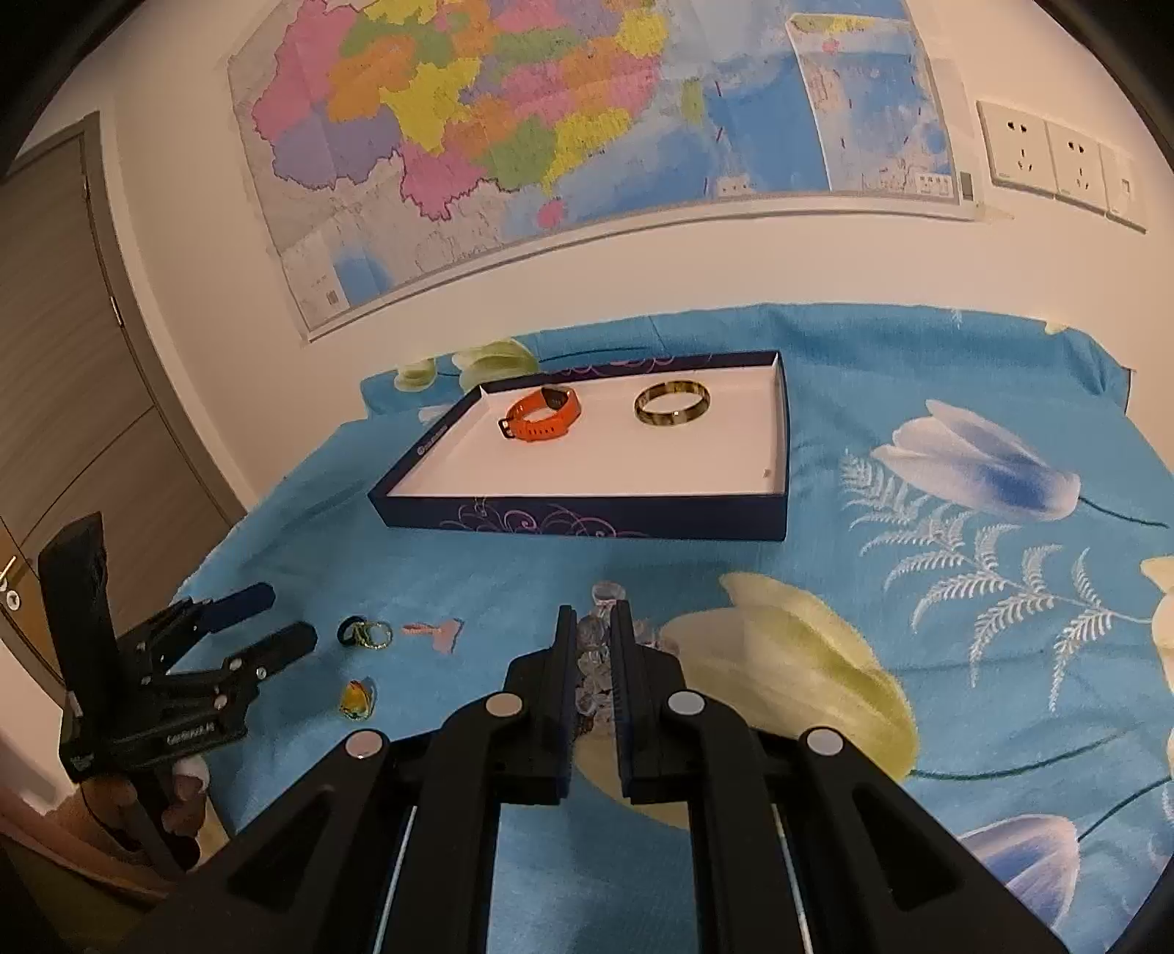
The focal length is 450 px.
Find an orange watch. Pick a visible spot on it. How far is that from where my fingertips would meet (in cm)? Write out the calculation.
Where the fingertips would meet: at (593, 631), depth: about 12.9 cm
Orange watch: at (511, 425), depth: about 37.7 cm
Ahead = object depth - fingertip depth = 37.7 - 12.9 = 24.8 cm
Right of the fingertips: about -6.8 cm
Down from the fingertips: about -10.6 cm
Distance = sqrt(ahead^2 + right^2 + down^2) = sqrt(24.8^2 + (-6.8)^2 + (-10.6)^2) = 27.8 cm
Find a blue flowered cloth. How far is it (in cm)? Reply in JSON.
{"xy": [968, 577], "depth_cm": 15.9}
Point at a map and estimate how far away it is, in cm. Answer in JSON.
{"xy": [454, 144], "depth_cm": 35.9}
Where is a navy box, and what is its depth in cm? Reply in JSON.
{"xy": [706, 478], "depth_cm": 27.6}
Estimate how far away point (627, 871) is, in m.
0.119
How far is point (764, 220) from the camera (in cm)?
33.2
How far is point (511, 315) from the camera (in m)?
0.493
